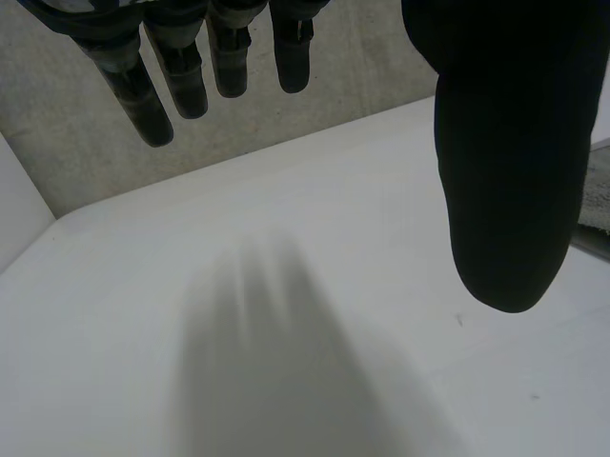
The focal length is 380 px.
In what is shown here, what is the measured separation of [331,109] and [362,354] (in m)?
0.543

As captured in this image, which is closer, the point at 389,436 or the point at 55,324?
the point at 389,436

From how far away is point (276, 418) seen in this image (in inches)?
6.67

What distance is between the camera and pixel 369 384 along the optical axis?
173 mm

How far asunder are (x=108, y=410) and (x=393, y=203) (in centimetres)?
25.7

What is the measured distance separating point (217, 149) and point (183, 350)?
18.60 inches

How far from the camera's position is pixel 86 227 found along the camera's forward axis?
1.694 ft

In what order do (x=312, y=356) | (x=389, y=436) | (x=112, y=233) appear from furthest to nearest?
(x=112, y=233)
(x=312, y=356)
(x=389, y=436)

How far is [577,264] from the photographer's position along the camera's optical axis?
208mm

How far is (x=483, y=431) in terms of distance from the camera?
0.460 ft

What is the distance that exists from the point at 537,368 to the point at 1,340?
372mm

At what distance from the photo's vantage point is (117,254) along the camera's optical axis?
0.391 meters

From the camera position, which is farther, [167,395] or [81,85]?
[81,85]

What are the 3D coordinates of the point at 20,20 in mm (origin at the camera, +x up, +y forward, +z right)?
(294, 517, -396)

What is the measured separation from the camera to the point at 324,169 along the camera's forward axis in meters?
0.465

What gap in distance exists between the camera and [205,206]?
0.458 metres

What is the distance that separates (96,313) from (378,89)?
1.857 feet

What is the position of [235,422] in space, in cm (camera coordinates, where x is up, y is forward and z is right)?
(-8.9, 17.3, -3.3)

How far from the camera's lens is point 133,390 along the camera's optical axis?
208 mm

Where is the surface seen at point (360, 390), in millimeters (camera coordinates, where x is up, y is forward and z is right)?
(-73, 171, 25)

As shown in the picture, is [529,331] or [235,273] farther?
[235,273]

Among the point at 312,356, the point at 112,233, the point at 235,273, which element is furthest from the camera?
the point at 112,233

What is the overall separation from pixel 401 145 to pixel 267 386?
367mm
